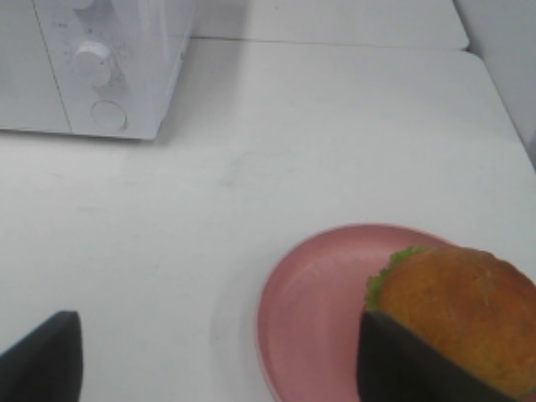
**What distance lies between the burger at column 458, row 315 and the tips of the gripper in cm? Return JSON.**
{"estimate_cm": 21}

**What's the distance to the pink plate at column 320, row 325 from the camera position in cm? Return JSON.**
{"estimate_cm": 38}

